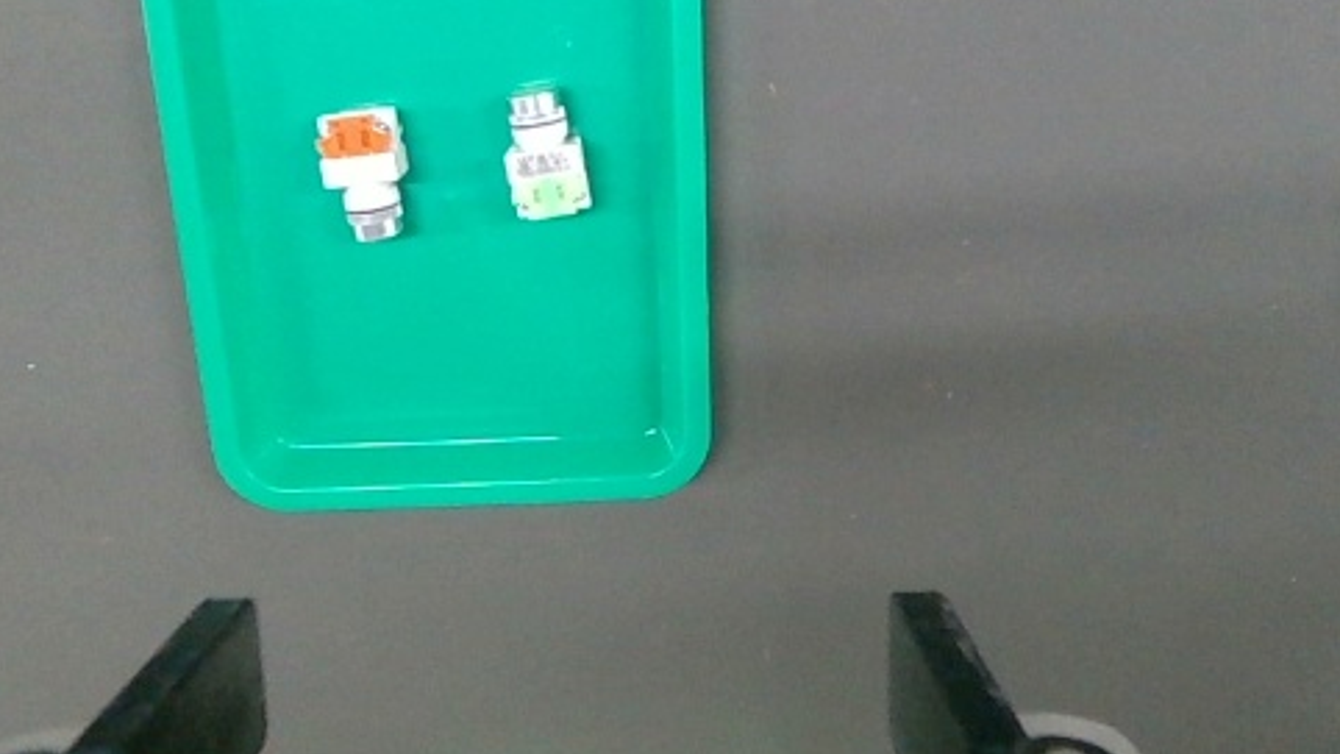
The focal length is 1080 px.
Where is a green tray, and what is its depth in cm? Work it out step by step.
Location: (487, 357)
Edges: (170, 189), (703, 166)
Apparent size = √((703 − 170)² + (189 − 166)²) = 533 px
Physical size ≈ 26.2 cm
Distance = focal length × physical size ÷ apparent size = 1080 × 26.2 ÷ 533 = 53.1 cm
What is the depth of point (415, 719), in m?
0.648
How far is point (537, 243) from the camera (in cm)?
56.9
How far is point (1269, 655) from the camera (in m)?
0.644
